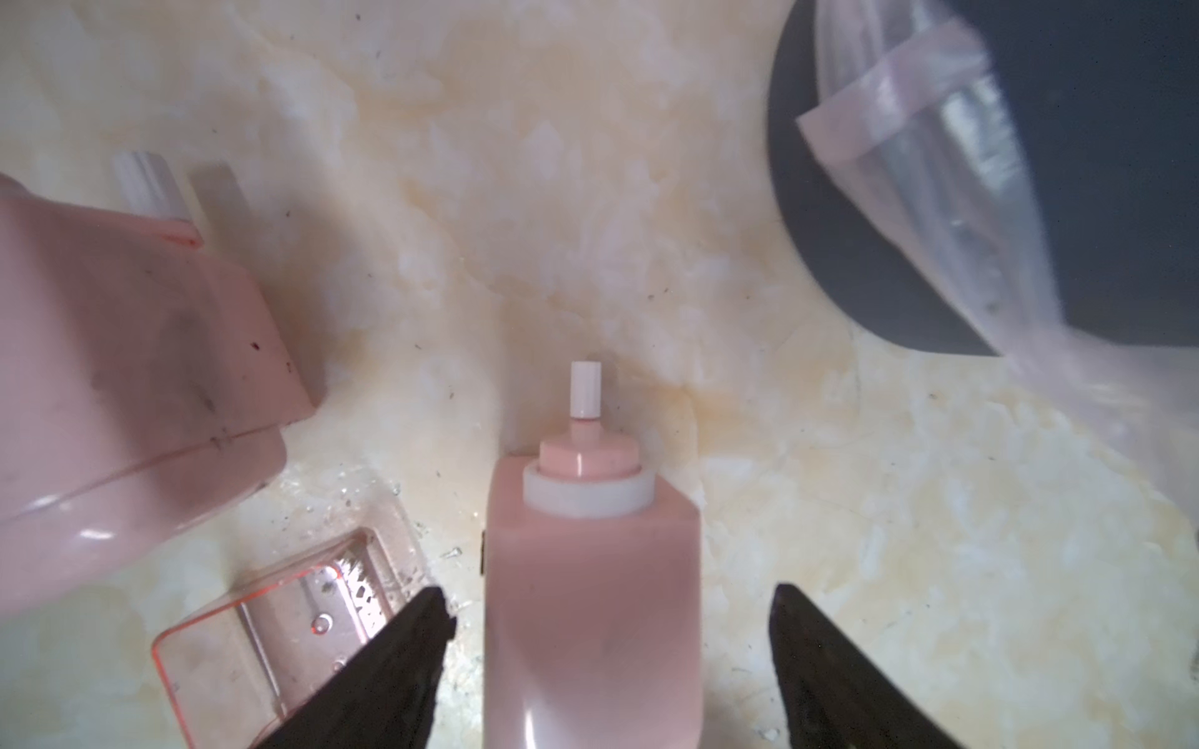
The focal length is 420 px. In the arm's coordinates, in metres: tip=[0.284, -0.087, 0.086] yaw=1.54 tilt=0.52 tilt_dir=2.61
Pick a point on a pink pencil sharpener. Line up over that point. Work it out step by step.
Pink pencil sharpener: pixel (594, 585)
Where the gripper would land: (606, 608)
Error right in the image ≈ -0.002 m
Error up in the image ≈ 0.005 m
Image right, in the arm's axes = (cos(yaw), sin(yaw)) = (cos(1.54), sin(1.54)) = (0.031, 1.000)
Image up, in the arm's axes = (-sin(yaw), cos(yaw)) = (-1.000, 0.031)
Move = error right · image right + error up · image up = -0.002 · (0.031, 1.000) + 0.005 · (-1.000, 0.031) = (-0.005, -0.002) m
New position = tip + move = (0.284, -0.087) + (-0.005, -0.002) = (0.279, -0.089) m
Length of the move = √((-0.005)² + (-0.002)²) = 0.005 m
Lined up before moving (within 0.02 m)? 0.005 < 0.02, so yes
